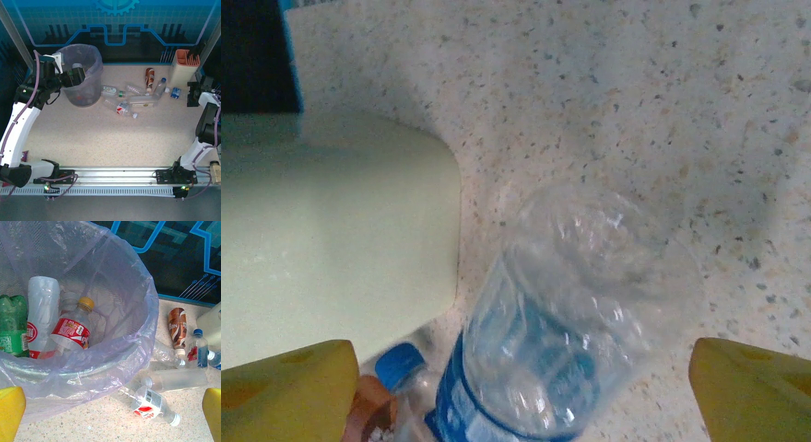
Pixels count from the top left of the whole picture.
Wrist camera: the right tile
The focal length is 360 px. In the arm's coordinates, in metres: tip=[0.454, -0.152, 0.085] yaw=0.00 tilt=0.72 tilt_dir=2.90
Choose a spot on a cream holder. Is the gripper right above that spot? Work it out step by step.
Cream holder: pixel (331, 248)
Going straight down, the gripper lands at: (636, 271)
Error right in the image ~ -0.094 m
Error up in the image ~ 0.009 m
Image right, in the arm's axes = (cos(yaw), sin(yaw)) = (cos(0.00), sin(0.00)) = (1.000, 0.000)
Image up, in the arm's axes = (-sin(yaw), cos(yaw)) = (0.000, 1.000)
Move = error right * image right + error up * image up = -0.094 * (1.000, 0.000) + 0.009 * (0.000, 1.000) = (-0.094, 0.009) m
Target = tip + move = (0.454, -0.152) + (-0.094, 0.009) = (0.360, -0.143) m
Distance to move = sqrt((-0.094)**2 + 0.009**2) = 0.094 m
Lined up (within 0.02 m)? 0.094 >= 0.02, so no
